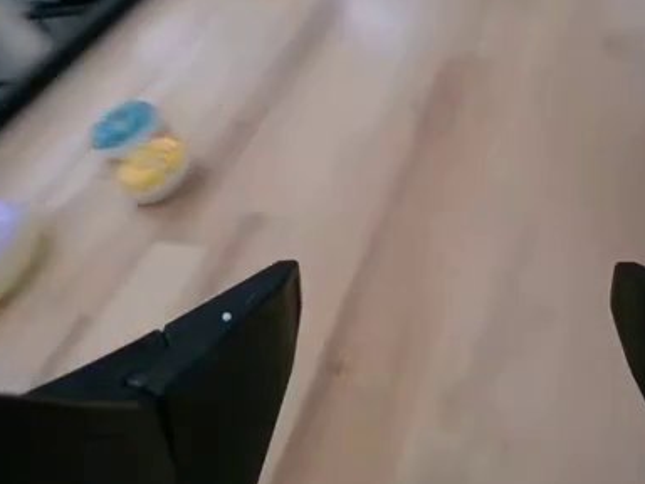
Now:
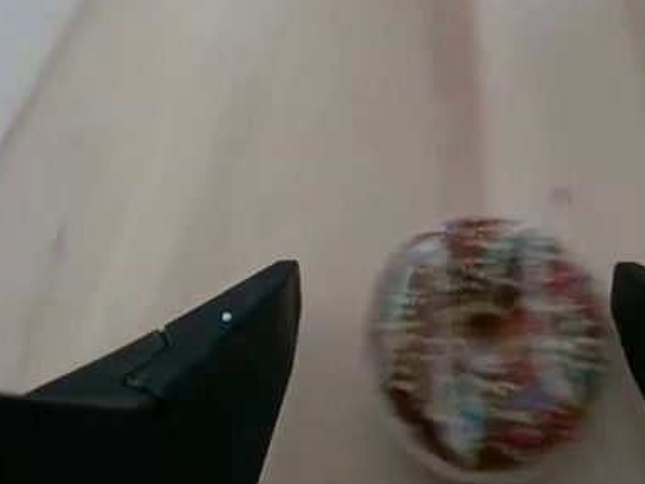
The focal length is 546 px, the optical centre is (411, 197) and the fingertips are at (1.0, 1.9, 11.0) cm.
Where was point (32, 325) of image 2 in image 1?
[396, 363]
